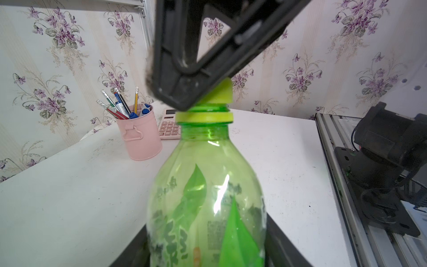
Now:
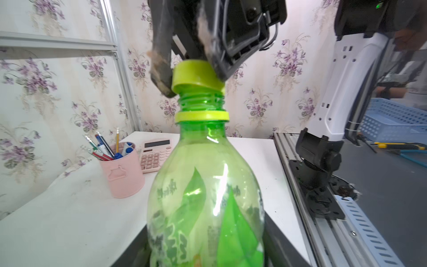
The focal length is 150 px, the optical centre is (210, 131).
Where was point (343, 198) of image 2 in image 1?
[416, 208]
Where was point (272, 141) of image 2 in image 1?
[314, 122]
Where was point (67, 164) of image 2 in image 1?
[95, 122]
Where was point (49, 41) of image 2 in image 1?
out of view
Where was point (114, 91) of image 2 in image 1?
[141, 53]
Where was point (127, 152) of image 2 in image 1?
[143, 113]
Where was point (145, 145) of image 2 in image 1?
[167, 112]
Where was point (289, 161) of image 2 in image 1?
[336, 148]
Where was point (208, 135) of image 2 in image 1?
moved
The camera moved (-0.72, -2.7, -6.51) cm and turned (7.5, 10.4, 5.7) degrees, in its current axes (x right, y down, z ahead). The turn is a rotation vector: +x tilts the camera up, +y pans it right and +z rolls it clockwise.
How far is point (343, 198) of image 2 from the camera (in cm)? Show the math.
Match in image 1: (416, 208)
Lens distortion: small, but non-square pixels can throw off triangulation
Depth ≈ 37.3 cm
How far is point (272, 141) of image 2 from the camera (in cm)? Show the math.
Match in image 1: (314, 122)
Lens distortion: small
Without the rotation = (314, 122) rotated by (-7.5, -10.4, -5.7) degrees = (277, 134)
Shift in y = 134 - 141 = -7 px, too small to triangulate
Depth ≈ 65.3 cm
